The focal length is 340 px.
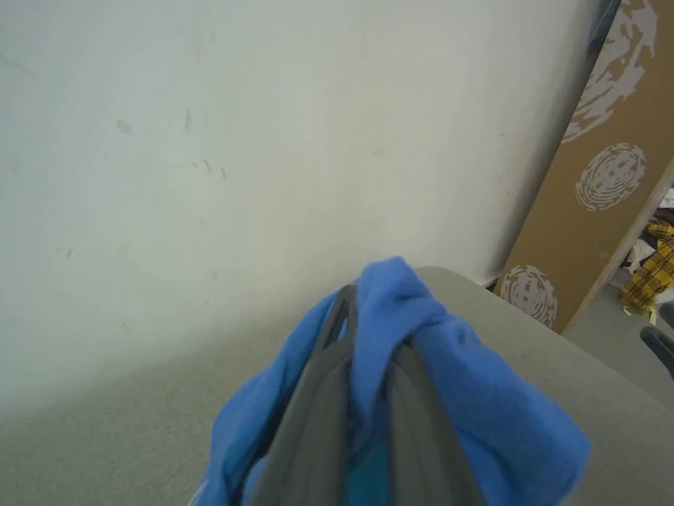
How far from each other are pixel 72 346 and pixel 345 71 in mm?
500

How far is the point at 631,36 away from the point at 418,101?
51.0 cm

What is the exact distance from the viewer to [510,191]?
901 millimetres

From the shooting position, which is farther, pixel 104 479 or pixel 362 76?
pixel 362 76

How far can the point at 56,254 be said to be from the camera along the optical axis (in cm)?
39.9

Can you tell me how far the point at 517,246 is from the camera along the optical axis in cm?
98.6

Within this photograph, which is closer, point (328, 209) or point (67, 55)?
point (67, 55)

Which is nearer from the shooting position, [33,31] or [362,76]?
[33,31]

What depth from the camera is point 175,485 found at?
0.987 feet

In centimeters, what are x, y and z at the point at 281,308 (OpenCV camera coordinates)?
(-9.7, 10.1, 63.1)

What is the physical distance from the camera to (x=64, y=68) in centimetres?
33.0

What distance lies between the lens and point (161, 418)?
1.190ft

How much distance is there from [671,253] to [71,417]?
152.7 cm

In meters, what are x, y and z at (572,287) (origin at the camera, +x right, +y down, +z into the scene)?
(0.659, 0.094, 0.883)

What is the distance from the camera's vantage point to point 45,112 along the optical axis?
339 mm

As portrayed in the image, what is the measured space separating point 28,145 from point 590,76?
107.6cm

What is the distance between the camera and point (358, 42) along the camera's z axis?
0.466 meters

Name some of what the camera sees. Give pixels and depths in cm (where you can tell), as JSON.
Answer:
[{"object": "brown patterned board", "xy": [620, 161], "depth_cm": 71.1}, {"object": "blue cloth", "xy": [465, 393]}]
